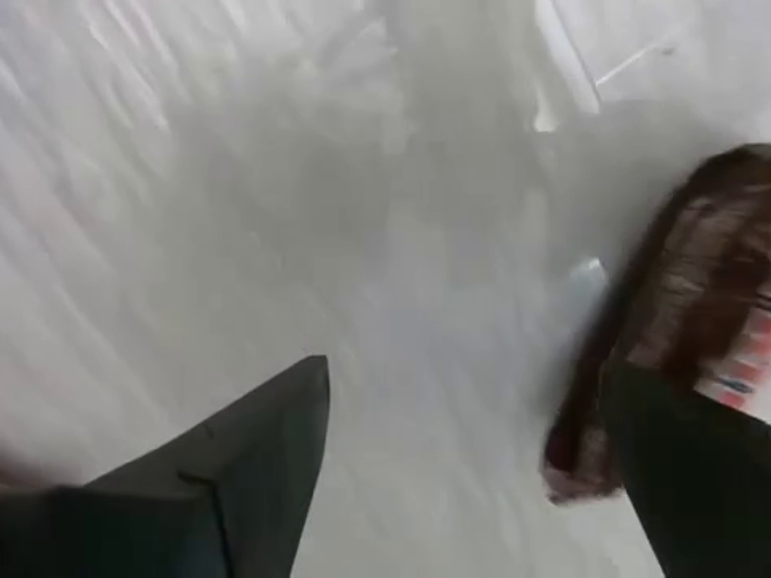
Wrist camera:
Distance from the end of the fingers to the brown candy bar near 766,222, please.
The gap is 0.066 metres.
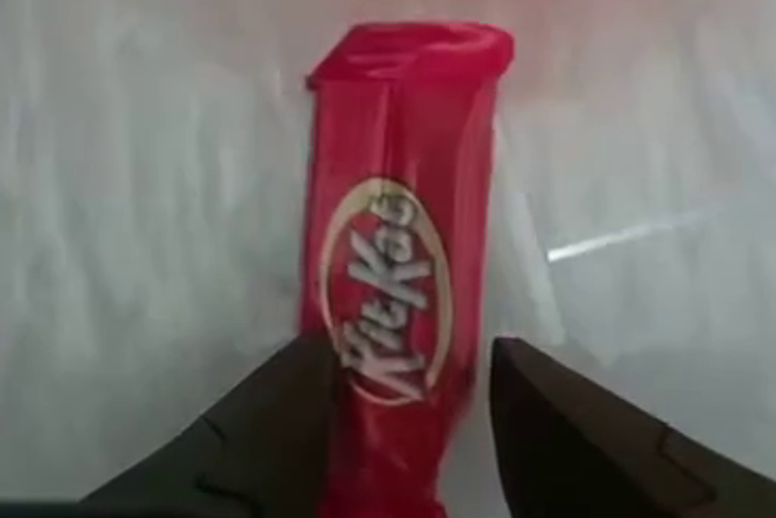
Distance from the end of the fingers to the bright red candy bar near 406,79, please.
The gap is 0.046 metres.
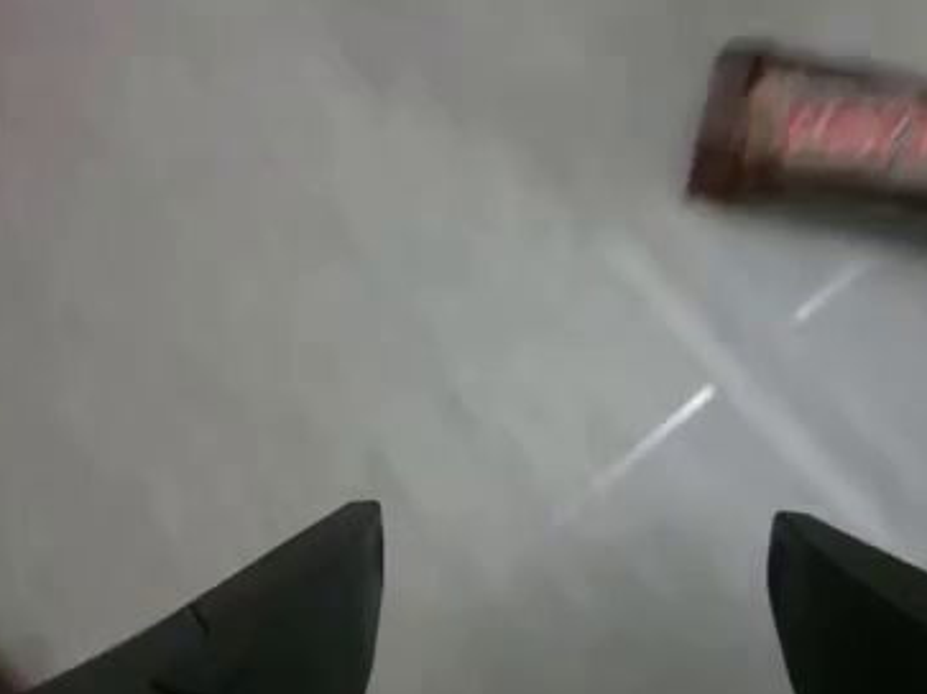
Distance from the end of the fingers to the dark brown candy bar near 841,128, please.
The gap is 0.129 metres.
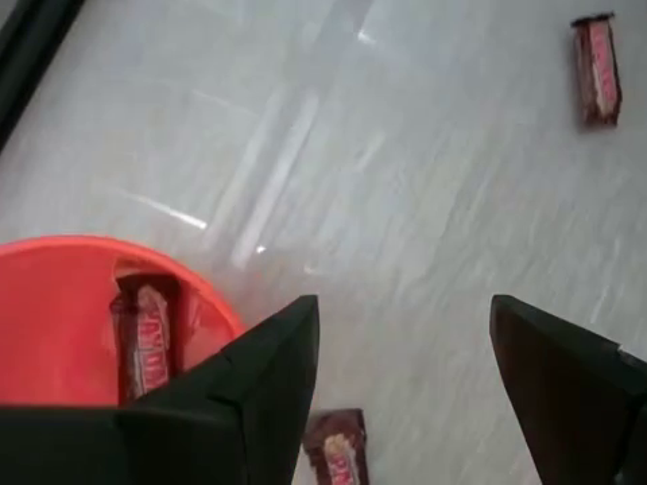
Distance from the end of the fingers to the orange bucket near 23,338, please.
The gap is 0.225 metres.
